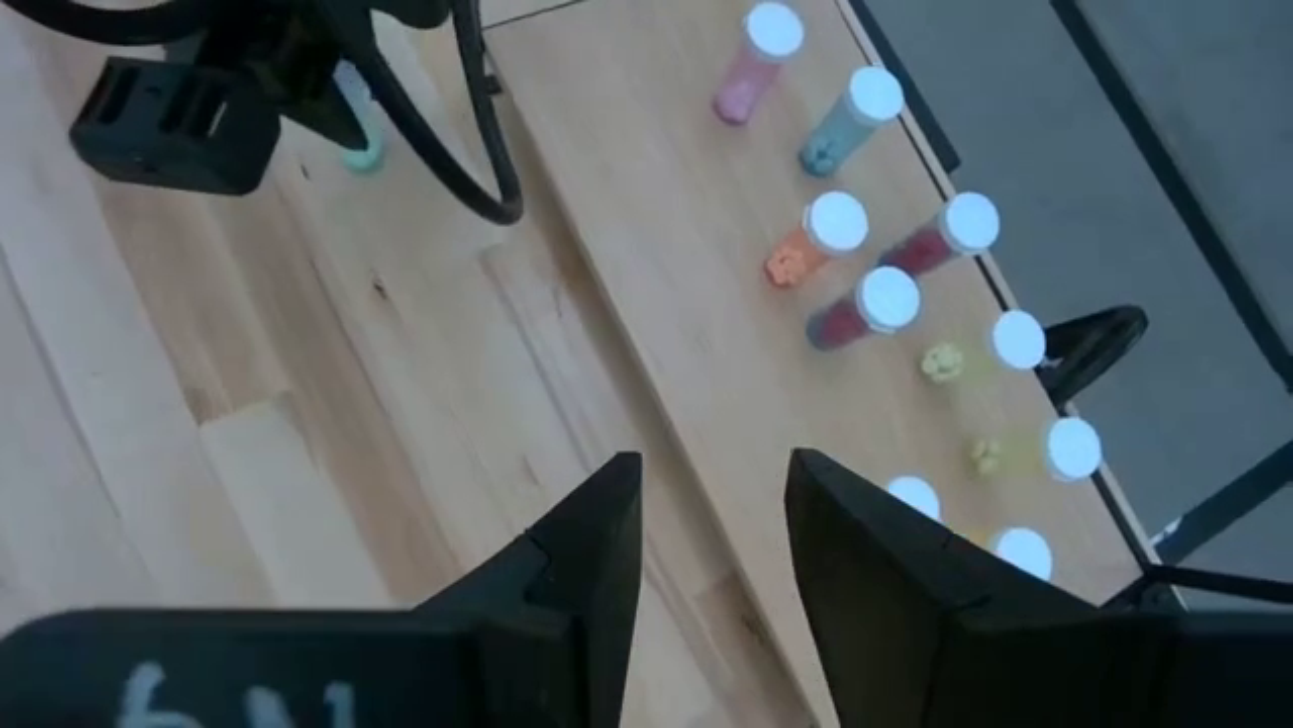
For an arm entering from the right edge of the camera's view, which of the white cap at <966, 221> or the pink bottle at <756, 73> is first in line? the white cap
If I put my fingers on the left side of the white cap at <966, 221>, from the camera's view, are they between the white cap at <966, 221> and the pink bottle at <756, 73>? yes
